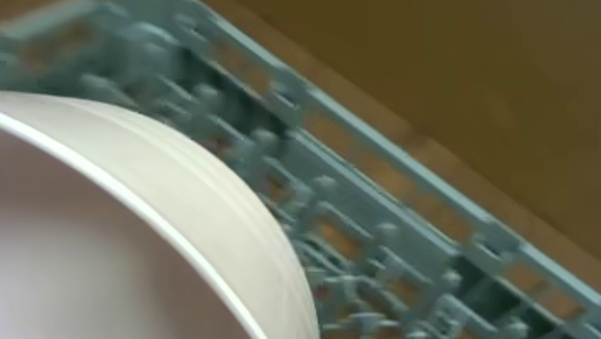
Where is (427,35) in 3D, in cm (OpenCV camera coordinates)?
(11.9, -12.5, 50.1)

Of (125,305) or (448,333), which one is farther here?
(448,333)

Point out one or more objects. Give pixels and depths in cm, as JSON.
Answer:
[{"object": "pale pink plate", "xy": [12, 316], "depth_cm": 14.6}, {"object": "rack", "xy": [455, 290], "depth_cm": 40.6}]

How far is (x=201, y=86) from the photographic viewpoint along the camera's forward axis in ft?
1.485

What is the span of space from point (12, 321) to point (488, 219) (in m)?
0.305

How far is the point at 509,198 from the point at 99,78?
1.319ft

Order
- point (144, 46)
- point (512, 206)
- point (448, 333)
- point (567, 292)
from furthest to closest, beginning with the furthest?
point (512, 206) > point (144, 46) > point (448, 333) > point (567, 292)

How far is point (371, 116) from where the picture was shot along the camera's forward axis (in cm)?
55.7

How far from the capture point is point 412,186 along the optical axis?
385 mm

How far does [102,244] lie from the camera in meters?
0.143

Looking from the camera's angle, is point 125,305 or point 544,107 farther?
point 544,107

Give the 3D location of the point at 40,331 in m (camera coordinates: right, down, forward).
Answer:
(-0.072, 0.045, 0.147)

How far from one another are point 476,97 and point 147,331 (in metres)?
0.430

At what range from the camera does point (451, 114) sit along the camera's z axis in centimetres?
53.0

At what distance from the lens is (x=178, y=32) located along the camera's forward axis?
43.8cm

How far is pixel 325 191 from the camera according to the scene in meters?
0.426

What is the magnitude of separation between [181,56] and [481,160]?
0.307m

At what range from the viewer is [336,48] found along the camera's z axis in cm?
56.8
